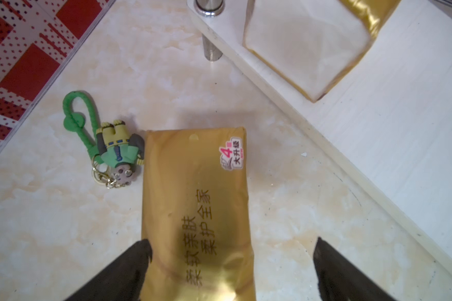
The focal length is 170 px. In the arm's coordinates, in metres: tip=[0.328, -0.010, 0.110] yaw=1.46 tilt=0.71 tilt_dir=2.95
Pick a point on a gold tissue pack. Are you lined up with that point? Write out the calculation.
Gold tissue pack: at (196, 230)
Where the gripper would land if lowered straight down: (225, 238)
Error right in the image ≈ -0.021 m
Error up in the image ≈ 0.005 m
Image right, in the arm's axes = (cos(yaw), sin(yaw)) = (cos(1.46), sin(1.46)) = (0.111, 0.994)
Image up, in the arm's axes = (-sin(yaw), cos(yaw)) = (-0.994, 0.111)
Move = error right × image right + error up × image up = -0.021 × (0.111, 0.994) + 0.005 × (-0.994, 0.111) = (-0.007, -0.020) m
Target = tip + move = (0.328, -0.010) + (-0.007, -0.020) = (0.321, -0.030) m
Distance to move = √((-0.007)² + (-0.020)²) = 0.021 m
Lined up (within 0.02 m)? 0.021 ≥ 0.02, so no
